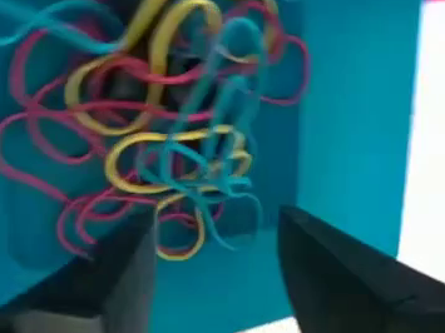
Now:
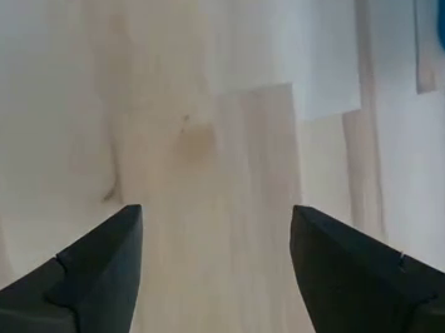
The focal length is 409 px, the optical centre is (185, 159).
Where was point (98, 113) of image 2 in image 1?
out of view
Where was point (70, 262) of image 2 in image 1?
on the gripper
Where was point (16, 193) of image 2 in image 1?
out of view
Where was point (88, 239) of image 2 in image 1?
on the gripper
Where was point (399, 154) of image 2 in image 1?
out of view
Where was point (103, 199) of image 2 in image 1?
out of view
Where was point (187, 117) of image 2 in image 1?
out of view
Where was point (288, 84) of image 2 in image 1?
out of view
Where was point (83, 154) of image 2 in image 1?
out of view
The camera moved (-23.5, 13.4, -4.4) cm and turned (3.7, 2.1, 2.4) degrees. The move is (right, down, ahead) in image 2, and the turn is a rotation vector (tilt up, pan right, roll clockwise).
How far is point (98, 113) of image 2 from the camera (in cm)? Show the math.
Same point in image 1: out of view, so can't triangulate
Depth ≈ 15.6 cm
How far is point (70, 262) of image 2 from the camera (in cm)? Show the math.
Same point in image 1: it moves with the camera, so can't triangulate
Depth ≈ 7.2 cm
